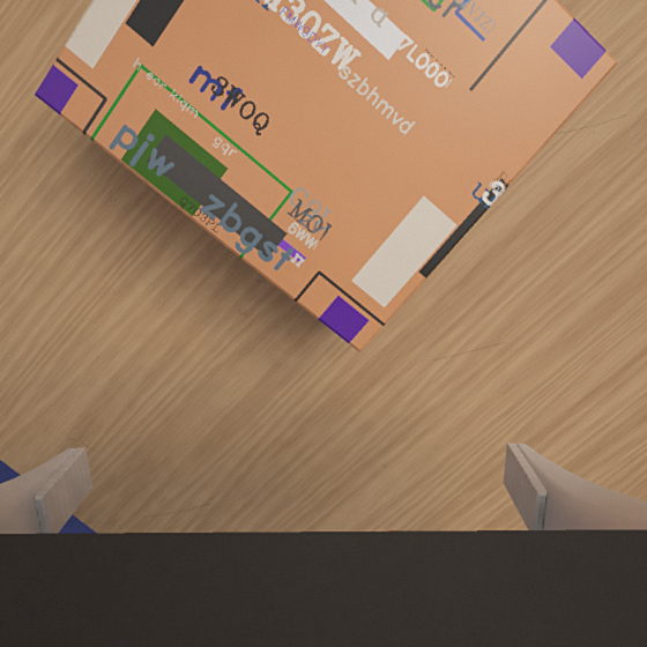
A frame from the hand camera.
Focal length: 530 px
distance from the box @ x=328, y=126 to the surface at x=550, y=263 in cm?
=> approx. 9.5 centimetres
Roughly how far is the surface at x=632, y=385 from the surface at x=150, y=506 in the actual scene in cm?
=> approx. 18.6 centimetres
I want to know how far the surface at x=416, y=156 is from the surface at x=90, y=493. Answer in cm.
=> approx. 17.2 centimetres
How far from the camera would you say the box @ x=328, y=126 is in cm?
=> approx. 12.8 centimetres
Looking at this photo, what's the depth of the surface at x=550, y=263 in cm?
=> approx. 17.9 centimetres
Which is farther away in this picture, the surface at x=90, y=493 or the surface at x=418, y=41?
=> the surface at x=90, y=493
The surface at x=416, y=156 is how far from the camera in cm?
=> approx. 12.9 centimetres
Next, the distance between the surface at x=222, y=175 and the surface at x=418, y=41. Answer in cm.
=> approx. 5.6 centimetres
